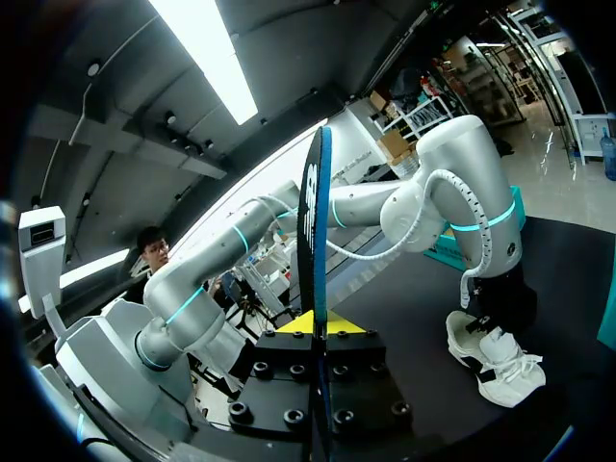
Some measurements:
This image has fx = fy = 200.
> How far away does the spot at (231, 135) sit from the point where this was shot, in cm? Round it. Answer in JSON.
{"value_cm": 366}
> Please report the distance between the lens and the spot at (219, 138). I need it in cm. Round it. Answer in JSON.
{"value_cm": 342}
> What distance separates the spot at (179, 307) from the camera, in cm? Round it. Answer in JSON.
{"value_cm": 32}
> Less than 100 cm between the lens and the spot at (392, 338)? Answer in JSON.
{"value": true}
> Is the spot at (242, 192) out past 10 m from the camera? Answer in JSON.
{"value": false}
